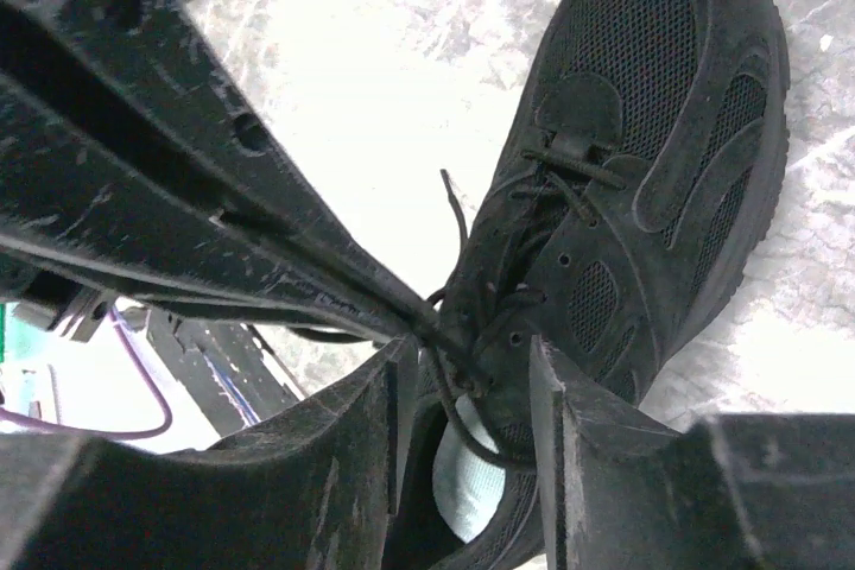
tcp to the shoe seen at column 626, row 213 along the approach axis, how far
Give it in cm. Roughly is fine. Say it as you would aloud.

Four centimetres

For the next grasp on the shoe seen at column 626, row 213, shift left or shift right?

Right

